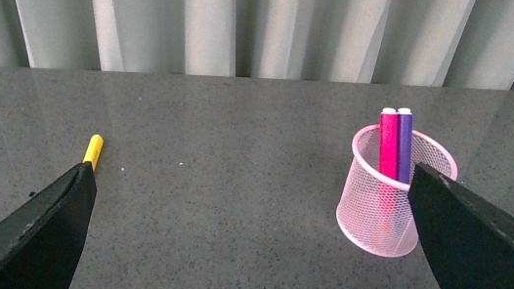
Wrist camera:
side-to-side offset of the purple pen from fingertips Around 16.8 cm right.
